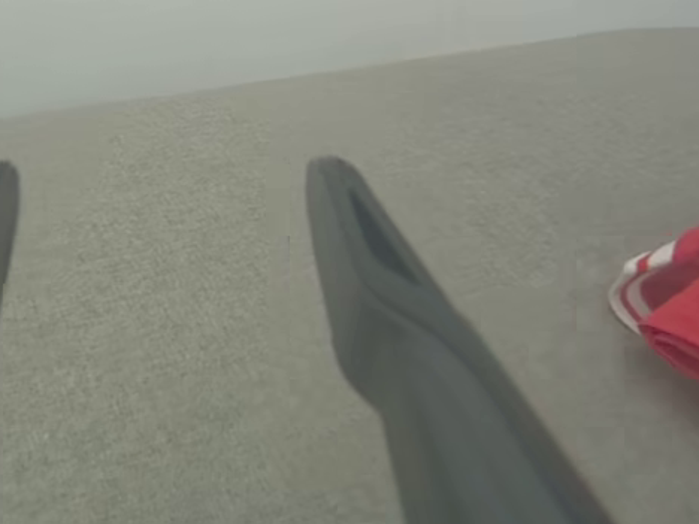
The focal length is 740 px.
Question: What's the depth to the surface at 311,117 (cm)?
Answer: 43.3 centimetres

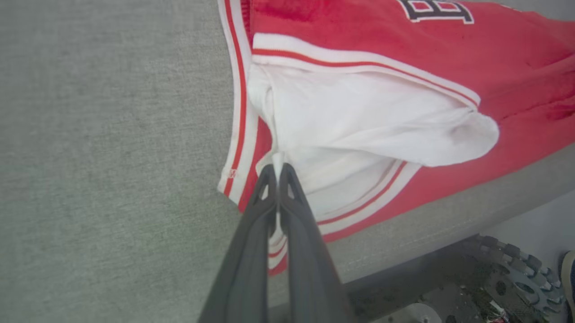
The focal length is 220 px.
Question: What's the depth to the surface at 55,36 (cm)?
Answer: 13.5 centimetres

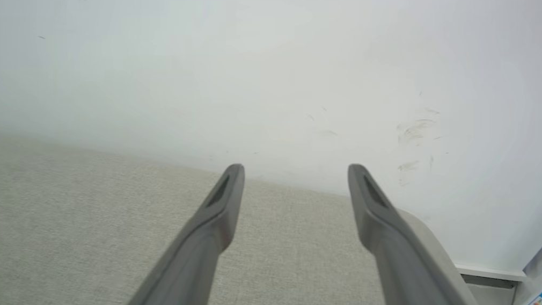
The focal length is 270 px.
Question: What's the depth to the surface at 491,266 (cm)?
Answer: 73.4 centimetres

